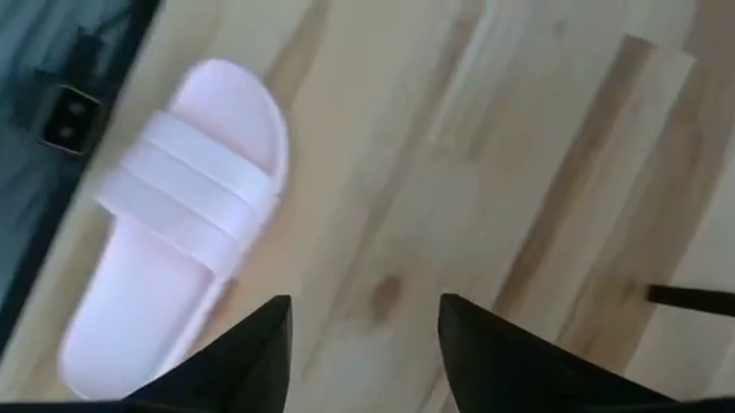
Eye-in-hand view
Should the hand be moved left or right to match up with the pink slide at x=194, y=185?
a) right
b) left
b
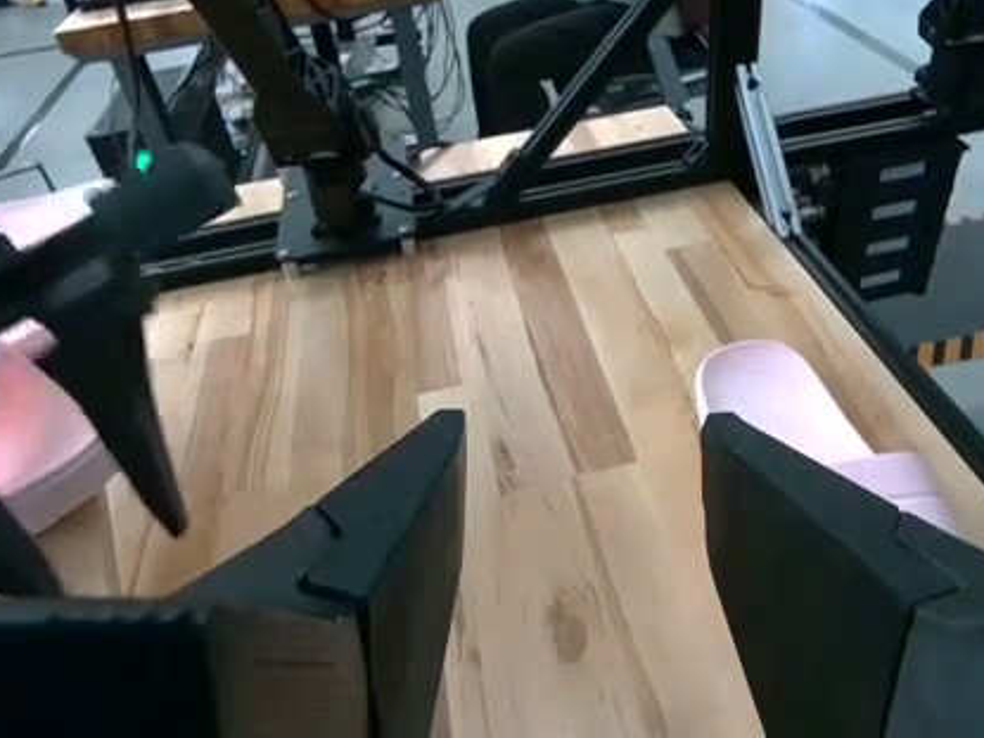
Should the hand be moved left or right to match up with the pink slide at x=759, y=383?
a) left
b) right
b
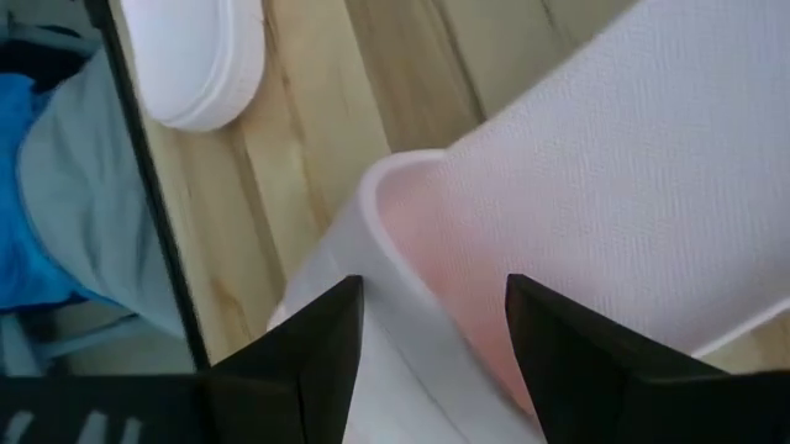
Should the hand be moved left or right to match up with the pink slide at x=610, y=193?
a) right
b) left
a
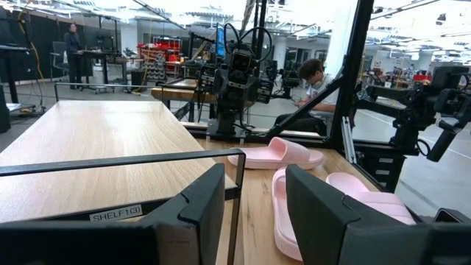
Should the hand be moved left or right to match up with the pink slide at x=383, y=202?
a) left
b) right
b
